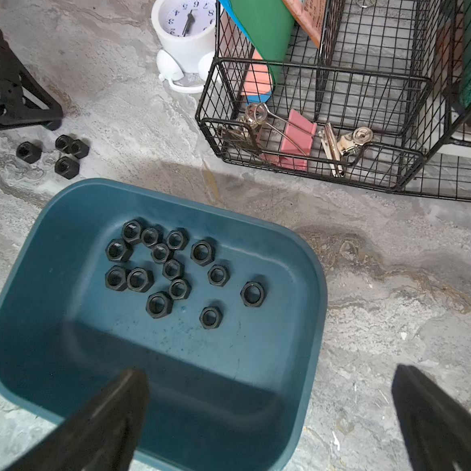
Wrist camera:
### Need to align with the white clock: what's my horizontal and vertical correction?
Left 0.108 m, up 0.162 m

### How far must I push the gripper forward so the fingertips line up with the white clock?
0.331 m

